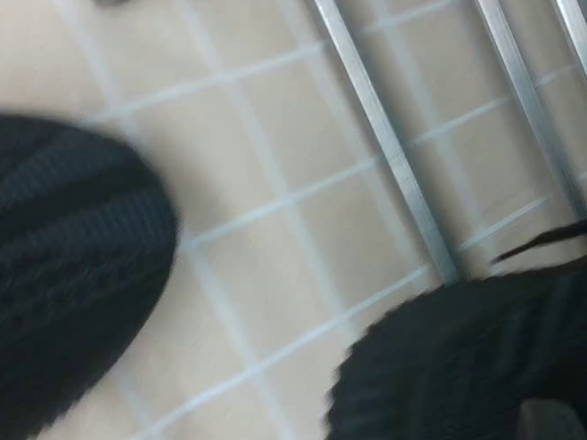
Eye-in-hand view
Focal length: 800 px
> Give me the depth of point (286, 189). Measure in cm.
29.5
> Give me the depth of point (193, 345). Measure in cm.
26.9
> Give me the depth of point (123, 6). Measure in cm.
28.1
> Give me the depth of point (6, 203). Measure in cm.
20.2
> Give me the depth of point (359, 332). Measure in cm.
29.8
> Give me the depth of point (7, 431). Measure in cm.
20.6
